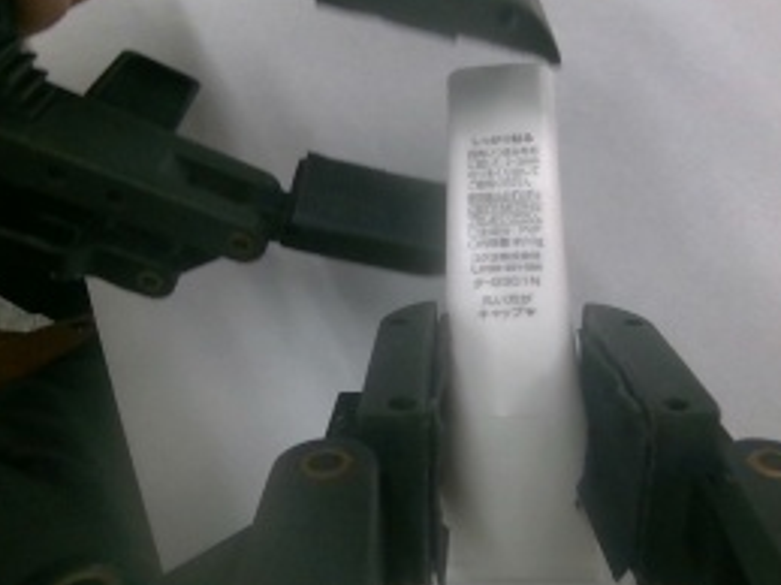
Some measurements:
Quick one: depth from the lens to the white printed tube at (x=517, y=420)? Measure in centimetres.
8.2 centimetres
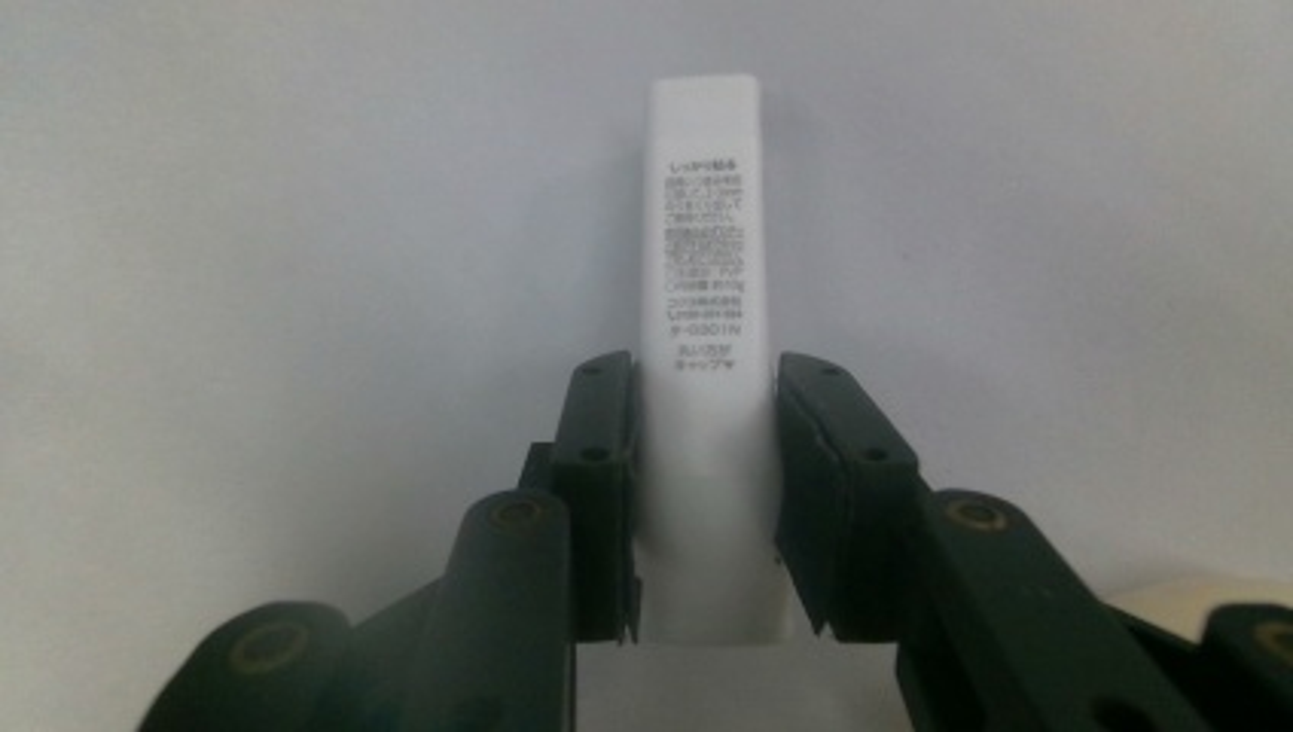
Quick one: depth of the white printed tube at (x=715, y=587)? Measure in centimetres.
8.3 centimetres
